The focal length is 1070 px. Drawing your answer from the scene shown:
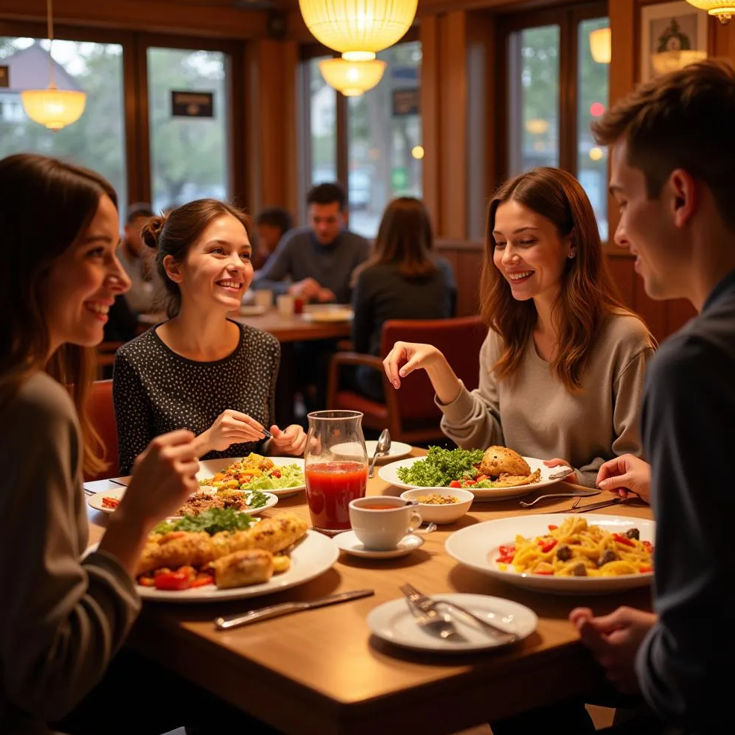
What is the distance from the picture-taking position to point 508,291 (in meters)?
2.77

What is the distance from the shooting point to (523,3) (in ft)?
21.9

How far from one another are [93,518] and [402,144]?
626 centimetres

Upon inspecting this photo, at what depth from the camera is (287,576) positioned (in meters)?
1.62

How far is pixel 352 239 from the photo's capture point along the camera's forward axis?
22.6 feet

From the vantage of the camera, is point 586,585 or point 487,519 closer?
point 586,585

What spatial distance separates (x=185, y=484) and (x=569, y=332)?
4.38 feet

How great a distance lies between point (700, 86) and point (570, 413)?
4.21 ft

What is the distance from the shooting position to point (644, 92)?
4.60 ft

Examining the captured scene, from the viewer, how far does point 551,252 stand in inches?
103

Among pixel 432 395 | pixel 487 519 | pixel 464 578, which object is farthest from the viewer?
pixel 432 395

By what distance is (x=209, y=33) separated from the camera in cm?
822

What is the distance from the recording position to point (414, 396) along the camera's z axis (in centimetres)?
467

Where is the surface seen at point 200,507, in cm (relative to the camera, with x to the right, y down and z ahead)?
(-31, 26, 197)

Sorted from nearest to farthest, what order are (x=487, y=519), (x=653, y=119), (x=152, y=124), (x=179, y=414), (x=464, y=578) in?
(x=653, y=119), (x=464, y=578), (x=487, y=519), (x=179, y=414), (x=152, y=124)

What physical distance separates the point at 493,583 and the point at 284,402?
3.80 m

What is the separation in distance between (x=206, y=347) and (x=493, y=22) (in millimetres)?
5041

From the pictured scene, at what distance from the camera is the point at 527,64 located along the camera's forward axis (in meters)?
7.07

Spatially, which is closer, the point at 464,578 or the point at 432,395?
the point at 464,578

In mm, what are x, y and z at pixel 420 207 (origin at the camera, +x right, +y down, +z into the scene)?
(255, -775, 5188)

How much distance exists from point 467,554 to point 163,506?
50cm

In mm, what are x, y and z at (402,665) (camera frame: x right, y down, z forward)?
(44, 376, 1351)

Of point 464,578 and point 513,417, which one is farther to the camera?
point 513,417
